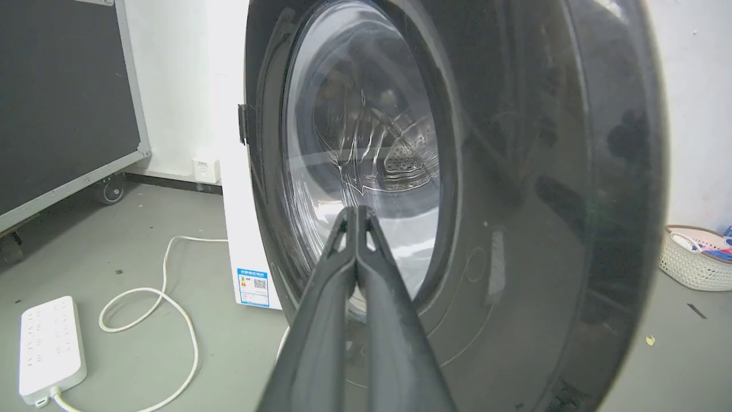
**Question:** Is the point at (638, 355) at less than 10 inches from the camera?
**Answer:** No.

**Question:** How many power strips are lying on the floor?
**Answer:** Just one.

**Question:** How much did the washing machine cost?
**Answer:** Can't tell from the photo.

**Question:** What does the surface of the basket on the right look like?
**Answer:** It is pale and dotted with many small holes.

